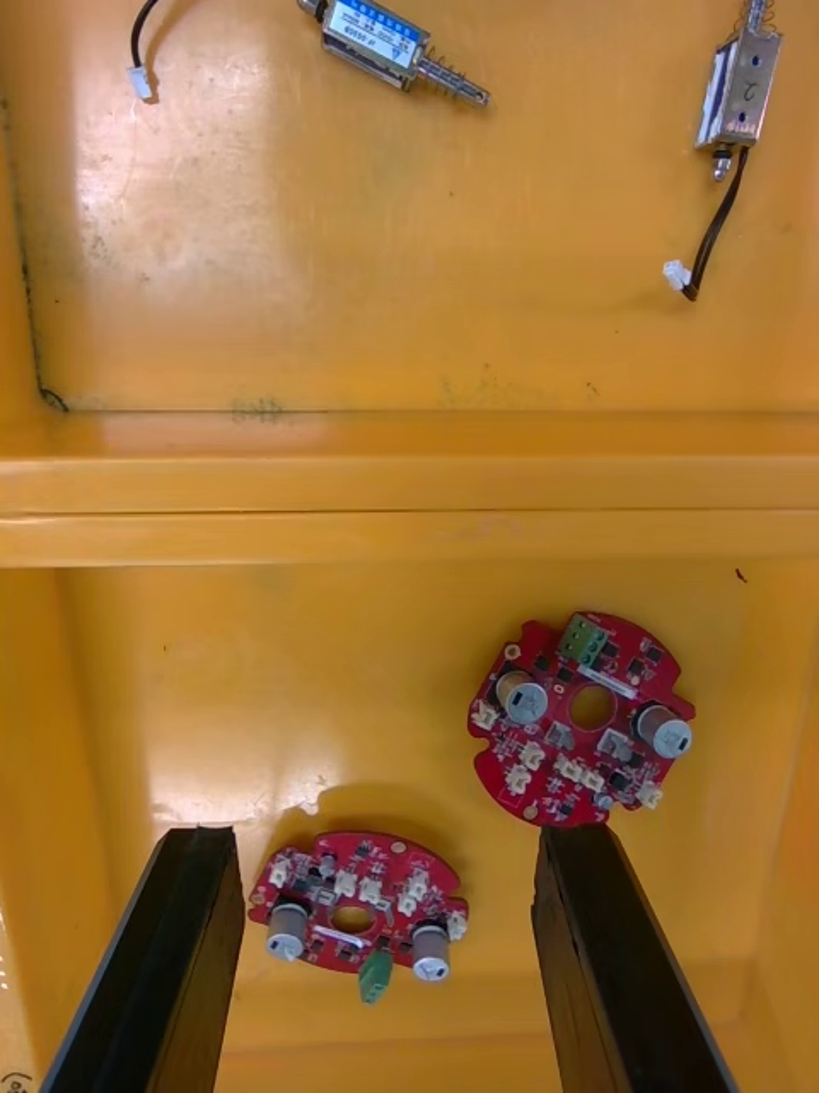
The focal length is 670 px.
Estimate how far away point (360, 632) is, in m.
0.261
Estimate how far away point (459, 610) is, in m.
0.261
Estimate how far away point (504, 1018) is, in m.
0.324
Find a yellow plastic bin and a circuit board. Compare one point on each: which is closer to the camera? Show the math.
Yellow plastic bin: at (282, 412), depth ≈ 23.8 cm
Circuit board: at (545, 760), depth ≈ 26.6 cm
Depths: 23.8 < 26.6
Answer: yellow plastic bin
